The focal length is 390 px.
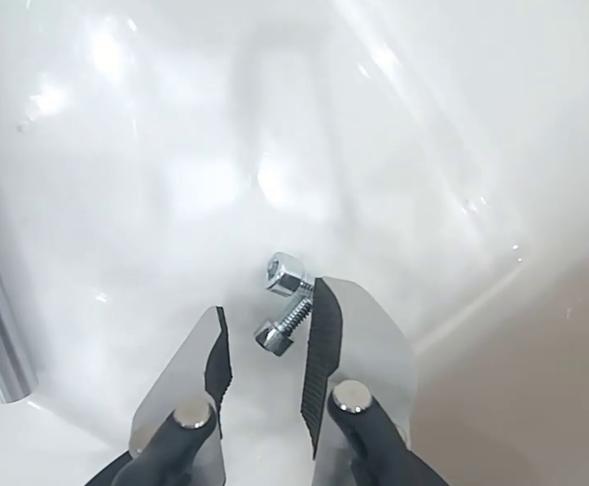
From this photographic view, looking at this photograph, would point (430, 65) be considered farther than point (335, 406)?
Yes

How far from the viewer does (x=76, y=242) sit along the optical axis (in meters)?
0.127

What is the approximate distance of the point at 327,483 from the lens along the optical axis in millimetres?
84

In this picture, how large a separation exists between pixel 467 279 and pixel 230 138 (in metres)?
0.090

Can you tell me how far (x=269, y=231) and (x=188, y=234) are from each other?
0.086ft

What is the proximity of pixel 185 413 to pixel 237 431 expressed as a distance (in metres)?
0.089

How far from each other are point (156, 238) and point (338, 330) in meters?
0.067

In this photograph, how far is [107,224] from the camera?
0.125 metres

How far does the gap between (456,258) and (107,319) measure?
12.4cm

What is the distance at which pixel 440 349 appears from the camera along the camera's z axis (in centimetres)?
14.0

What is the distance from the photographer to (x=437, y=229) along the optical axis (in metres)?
0.128

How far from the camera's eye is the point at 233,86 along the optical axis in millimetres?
112

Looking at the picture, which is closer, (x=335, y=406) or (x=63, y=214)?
(x=335, y=406)

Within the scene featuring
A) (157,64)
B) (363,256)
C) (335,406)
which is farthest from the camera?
(363,256)

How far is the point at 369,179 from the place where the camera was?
0.400 ft

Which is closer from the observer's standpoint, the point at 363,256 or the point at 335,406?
the point at 335,406

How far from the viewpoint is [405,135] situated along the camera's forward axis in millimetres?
117

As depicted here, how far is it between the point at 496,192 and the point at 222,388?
101 millimetres

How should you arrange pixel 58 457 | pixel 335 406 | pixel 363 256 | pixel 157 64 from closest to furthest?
pixel 335 406 < pixel 157 64 < pixel 363 256 < pixel 58 457

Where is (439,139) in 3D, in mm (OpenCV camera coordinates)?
(43, -30, 118)

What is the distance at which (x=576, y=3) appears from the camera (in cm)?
10.5

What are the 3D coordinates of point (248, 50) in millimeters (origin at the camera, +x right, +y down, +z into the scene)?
(-12, -51, 109)

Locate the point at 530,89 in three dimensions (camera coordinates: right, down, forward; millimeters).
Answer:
(67, -43, 113)
